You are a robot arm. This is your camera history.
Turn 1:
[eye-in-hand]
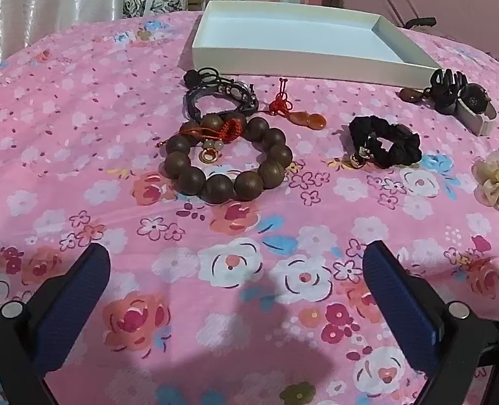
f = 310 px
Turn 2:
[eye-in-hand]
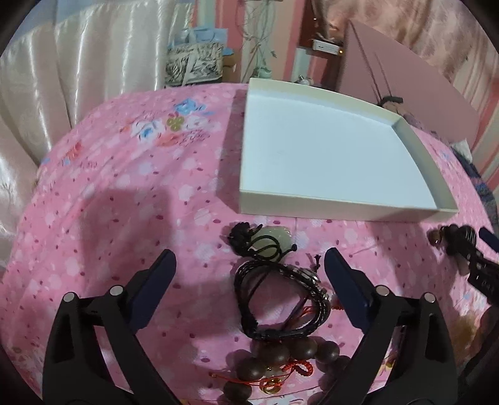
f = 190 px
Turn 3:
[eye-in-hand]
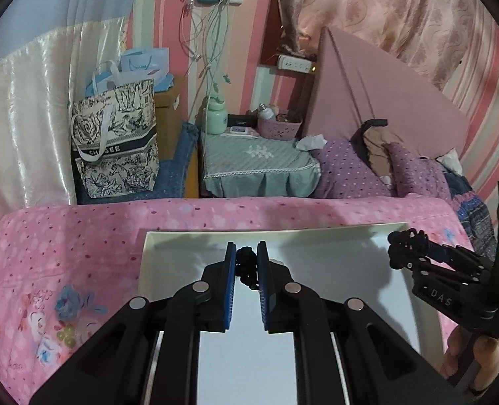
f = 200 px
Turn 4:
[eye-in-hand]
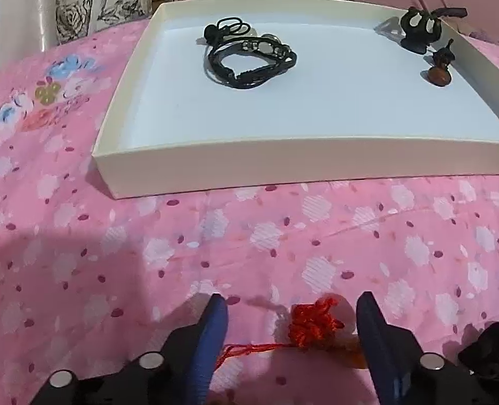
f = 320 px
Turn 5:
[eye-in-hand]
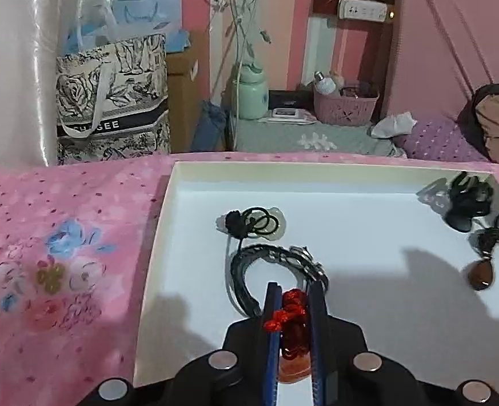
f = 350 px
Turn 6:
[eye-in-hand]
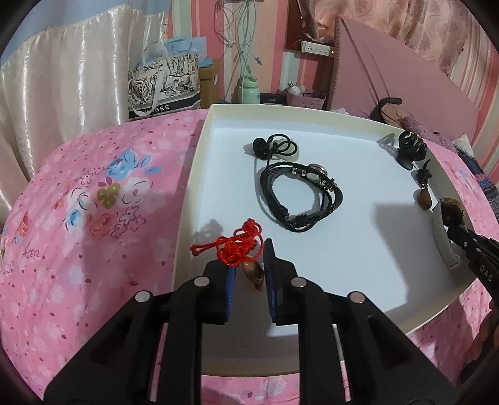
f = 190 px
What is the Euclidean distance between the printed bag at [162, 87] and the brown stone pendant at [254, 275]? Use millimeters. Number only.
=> 573
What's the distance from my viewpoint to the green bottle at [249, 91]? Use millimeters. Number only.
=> 819
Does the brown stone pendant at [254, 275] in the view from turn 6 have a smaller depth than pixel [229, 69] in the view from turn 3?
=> Yes.
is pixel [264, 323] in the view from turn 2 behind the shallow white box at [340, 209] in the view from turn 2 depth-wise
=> No.
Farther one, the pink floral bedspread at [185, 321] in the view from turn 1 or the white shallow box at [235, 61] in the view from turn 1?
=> white shallow box
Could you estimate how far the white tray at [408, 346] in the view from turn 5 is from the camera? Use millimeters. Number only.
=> 217
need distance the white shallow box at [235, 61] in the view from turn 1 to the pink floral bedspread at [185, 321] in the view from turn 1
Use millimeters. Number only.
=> 278
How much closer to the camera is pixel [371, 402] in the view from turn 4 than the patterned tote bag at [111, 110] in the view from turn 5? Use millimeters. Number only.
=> 528
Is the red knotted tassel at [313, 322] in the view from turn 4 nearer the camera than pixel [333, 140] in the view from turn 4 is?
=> Yes.
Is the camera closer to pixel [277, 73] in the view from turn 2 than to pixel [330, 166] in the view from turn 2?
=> No.
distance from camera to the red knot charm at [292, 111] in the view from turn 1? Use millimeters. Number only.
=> 285
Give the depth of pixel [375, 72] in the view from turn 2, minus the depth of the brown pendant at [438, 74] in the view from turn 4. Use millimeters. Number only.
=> 481
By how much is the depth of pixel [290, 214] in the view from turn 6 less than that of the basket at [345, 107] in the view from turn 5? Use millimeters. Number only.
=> 847
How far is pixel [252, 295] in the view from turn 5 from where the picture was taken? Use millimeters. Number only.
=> 246
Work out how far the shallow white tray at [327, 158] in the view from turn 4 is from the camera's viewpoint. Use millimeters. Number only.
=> 154
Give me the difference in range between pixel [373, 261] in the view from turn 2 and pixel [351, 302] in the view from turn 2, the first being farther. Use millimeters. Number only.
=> 76
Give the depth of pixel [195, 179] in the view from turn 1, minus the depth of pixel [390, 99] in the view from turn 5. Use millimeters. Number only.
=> -746
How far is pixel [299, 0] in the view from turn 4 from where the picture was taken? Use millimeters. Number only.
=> 289
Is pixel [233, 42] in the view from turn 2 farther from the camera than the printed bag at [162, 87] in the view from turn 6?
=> Yes.
